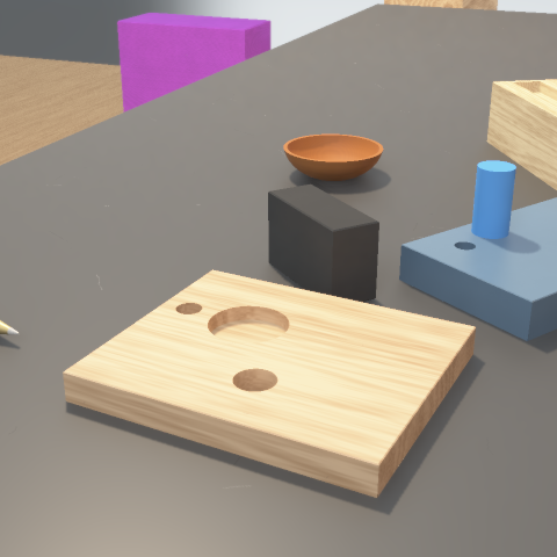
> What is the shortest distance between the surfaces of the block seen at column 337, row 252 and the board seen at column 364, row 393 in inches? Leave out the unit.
0.5
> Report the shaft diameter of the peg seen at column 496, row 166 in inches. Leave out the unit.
0.9
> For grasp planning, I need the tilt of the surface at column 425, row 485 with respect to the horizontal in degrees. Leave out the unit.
0
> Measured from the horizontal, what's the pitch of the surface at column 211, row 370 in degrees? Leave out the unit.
0
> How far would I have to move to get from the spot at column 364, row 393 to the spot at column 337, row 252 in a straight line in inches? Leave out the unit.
4.7
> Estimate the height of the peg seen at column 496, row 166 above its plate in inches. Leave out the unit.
1.7
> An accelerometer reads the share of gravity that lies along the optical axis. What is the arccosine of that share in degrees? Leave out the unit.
66
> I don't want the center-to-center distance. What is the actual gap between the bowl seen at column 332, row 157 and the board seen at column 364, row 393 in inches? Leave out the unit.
8.0
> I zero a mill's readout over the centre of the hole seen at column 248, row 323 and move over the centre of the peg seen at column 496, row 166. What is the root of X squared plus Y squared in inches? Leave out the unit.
7.2
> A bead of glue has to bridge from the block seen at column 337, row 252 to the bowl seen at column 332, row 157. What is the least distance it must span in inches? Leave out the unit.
5.2
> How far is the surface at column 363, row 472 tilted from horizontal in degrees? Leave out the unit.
90
